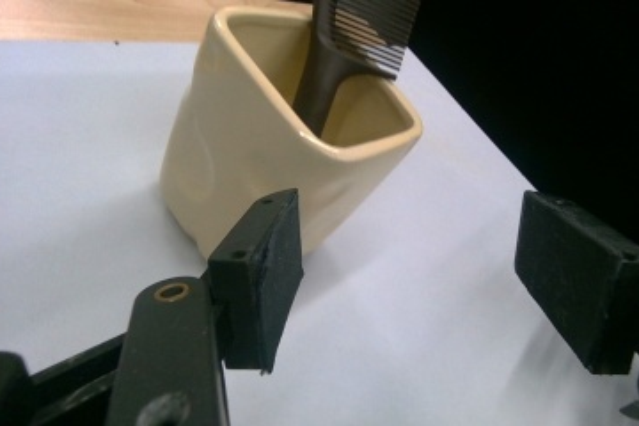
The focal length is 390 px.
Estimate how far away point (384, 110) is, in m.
0.20
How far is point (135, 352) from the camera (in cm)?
5.6
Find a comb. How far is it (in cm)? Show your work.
Location: (361, 29)
Opposite edges: (309, 55), (395, 73)
Apparent size = √((395 - 309)² + (73 - 55)²) = 88 px
Real size ≈ 4.4 cm
Distance from the camera = focal length × real size / apparent size = 390 × 4.4 / 88 = 19.5 cm
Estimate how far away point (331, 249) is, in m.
0.27
